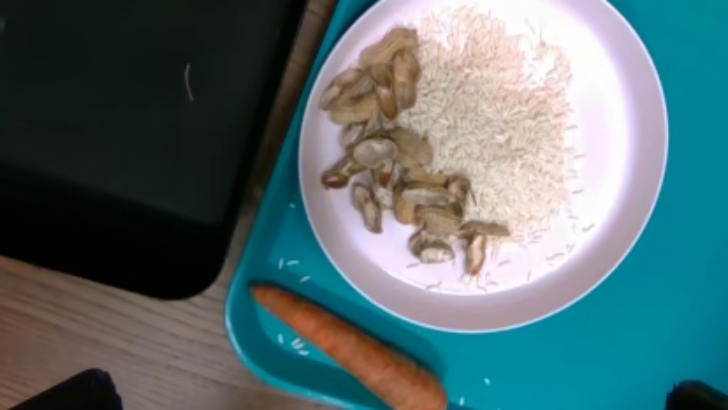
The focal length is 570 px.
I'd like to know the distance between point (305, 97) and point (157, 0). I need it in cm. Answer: 8
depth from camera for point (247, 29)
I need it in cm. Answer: 27
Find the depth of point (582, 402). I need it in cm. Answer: 35
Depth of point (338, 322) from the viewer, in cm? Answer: 31
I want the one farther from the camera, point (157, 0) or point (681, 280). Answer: point (681, 280)
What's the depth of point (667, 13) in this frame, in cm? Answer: 28
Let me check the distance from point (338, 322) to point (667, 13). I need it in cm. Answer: 24
